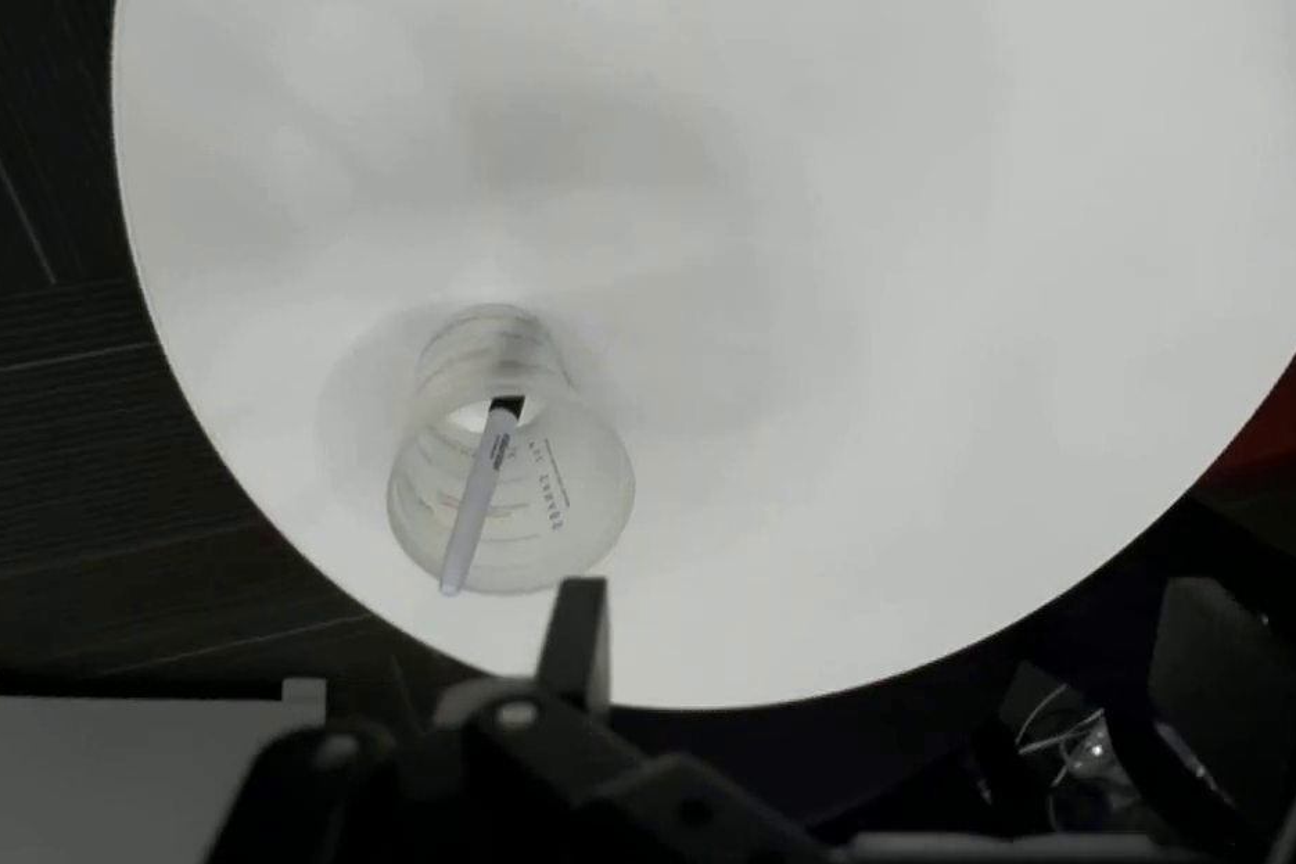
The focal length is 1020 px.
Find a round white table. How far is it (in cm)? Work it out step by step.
Position in the image: (903, 346)
Edges: (167, 355), (1292, 355)
Size in pixels = 1292 - 167 = 1125 px
Physical size ≈ 58.5 cm
Depth = focal length × physical size / size in pixels = 1020 × 58.5 / 1125 = 53.0 cm
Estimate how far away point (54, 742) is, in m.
1.196
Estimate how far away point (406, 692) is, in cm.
148.3
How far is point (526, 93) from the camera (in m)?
0.406
